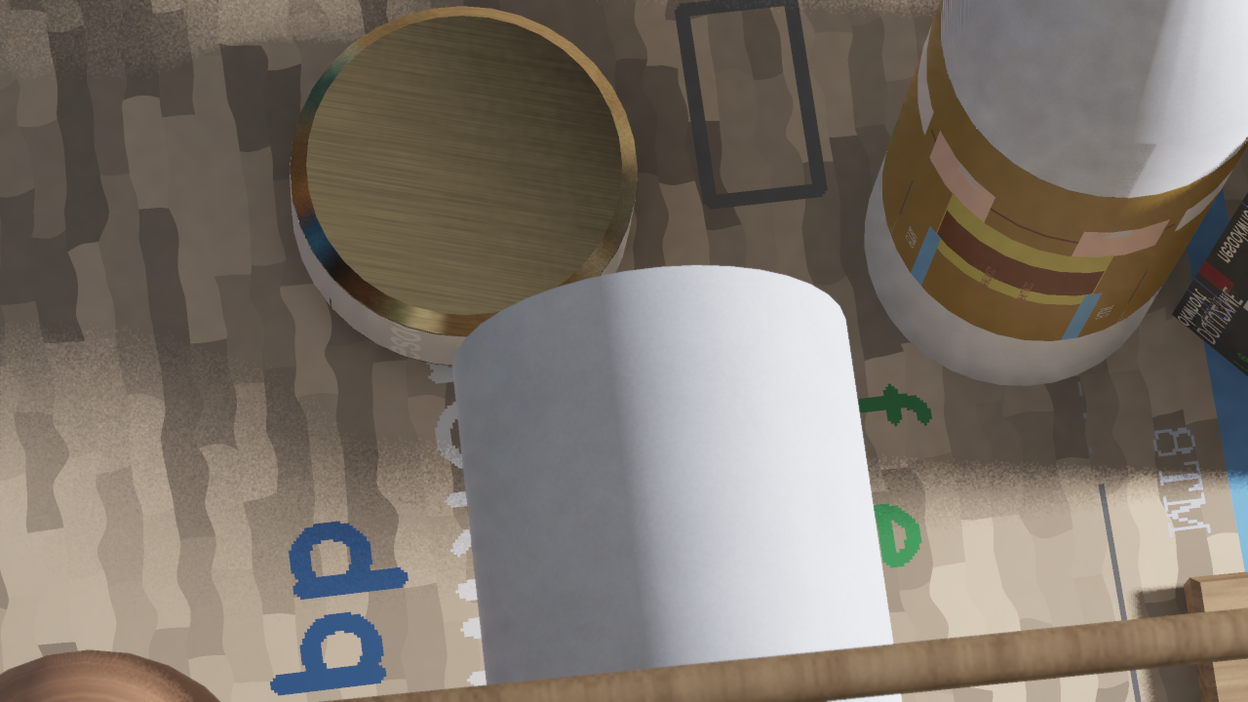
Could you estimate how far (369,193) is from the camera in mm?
1051

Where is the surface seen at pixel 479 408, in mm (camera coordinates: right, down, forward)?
(-26, 10, 780)

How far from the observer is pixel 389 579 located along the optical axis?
3.480 feet

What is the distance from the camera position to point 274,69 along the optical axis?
109.6cm

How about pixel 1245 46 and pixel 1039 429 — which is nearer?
pixel 1245 46

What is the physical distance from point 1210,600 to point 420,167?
0.220m

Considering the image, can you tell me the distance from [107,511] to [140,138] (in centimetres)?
9.7

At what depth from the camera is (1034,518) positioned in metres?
1.075

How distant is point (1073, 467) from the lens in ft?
3.539

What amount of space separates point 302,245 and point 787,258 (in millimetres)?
123

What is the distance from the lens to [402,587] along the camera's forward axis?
1060 mm

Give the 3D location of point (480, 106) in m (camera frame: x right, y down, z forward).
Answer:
(-0.035, -0.060, 1.059)

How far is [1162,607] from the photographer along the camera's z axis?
107.0 centimetres

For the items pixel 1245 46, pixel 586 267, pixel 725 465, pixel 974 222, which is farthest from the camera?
pixel 586 267

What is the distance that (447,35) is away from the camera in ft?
3.491

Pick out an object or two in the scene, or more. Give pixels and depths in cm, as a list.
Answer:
- can (457,175): 105.4 cm

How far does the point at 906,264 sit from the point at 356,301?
13.4 centimetres

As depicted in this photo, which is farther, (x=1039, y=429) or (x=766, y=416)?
(x=1039, y=429)
